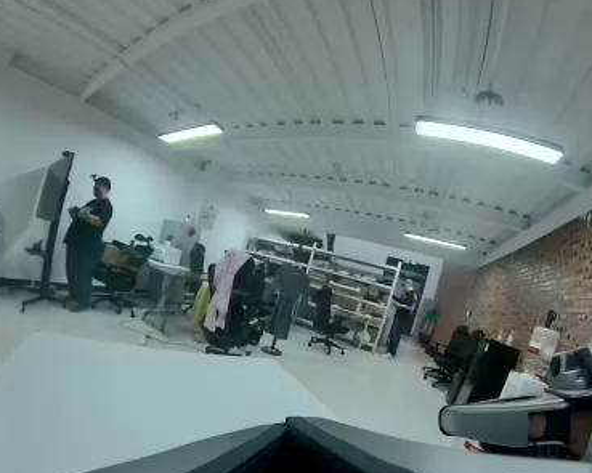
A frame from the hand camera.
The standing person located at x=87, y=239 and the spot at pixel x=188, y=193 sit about 227 cm from each other.
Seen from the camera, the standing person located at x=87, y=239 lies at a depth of 219 cm.
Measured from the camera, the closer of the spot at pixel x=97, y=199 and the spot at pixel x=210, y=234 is the spot at pixel x=97, y=199.
